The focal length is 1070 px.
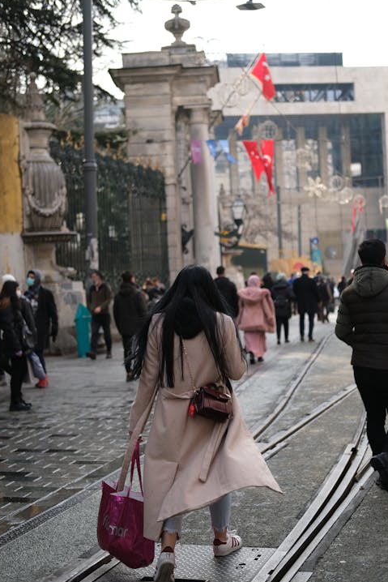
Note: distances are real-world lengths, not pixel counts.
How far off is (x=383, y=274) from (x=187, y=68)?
80.0ft

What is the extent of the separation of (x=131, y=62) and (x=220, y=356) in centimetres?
2556

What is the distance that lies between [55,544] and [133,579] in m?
0.84

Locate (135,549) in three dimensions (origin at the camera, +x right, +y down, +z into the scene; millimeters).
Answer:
(-272, 1206, 4968)

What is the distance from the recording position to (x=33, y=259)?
18.9 meters

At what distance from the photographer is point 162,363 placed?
5.14 meters

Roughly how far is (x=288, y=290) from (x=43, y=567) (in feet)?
58.0

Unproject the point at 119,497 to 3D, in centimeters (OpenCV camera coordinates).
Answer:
(-35, 97, 503)

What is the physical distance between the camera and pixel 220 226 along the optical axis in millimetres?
37399

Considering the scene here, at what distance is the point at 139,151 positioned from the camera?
1185 inches

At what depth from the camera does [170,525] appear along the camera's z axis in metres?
5.01

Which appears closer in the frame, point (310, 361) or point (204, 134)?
point (310, 361)

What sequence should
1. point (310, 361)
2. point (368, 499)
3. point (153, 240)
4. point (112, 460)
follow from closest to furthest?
point (368, 499) < point (112, 460) < point (310, 361) < point (153, 240)

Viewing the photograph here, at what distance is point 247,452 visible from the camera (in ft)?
16.8

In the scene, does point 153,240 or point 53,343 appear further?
point 153,240

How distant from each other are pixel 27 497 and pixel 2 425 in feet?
12.0

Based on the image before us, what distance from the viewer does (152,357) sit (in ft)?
17.0

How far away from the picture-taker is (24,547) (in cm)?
584

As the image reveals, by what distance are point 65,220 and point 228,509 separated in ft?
49.3

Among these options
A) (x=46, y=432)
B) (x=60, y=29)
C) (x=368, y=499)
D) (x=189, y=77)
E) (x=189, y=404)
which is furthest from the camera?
(x=189, y=77)

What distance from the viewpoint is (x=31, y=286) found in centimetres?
1557

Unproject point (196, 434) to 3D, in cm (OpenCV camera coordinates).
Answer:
(1, 68, 510)

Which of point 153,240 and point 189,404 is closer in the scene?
point 189,404
